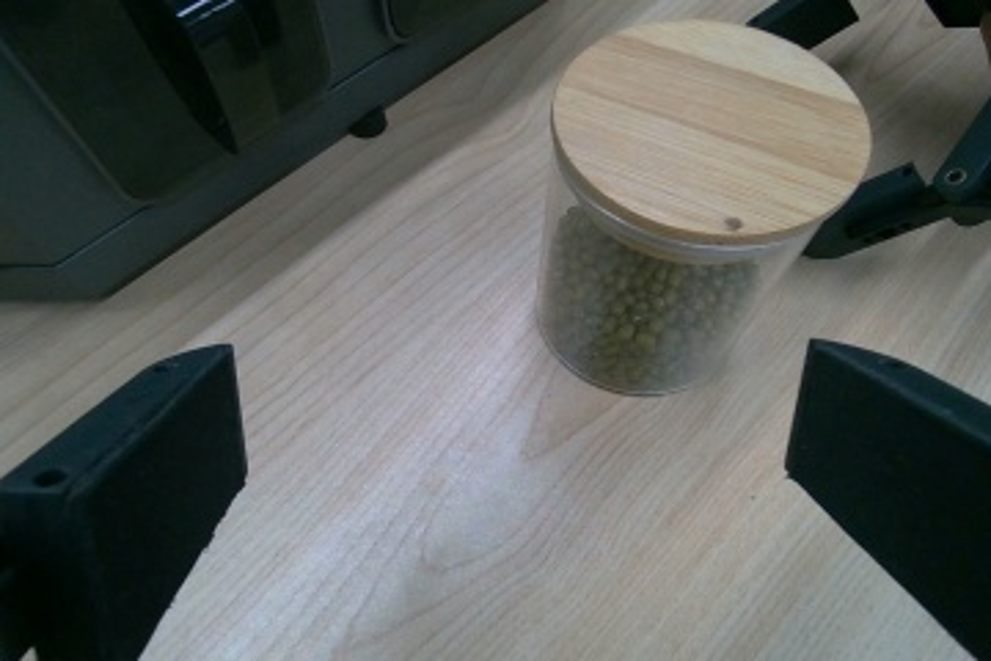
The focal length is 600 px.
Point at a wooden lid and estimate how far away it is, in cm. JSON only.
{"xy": [711, 139], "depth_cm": 12.5}
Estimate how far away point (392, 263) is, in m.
0.208
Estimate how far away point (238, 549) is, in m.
0.162
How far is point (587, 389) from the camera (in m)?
0.182
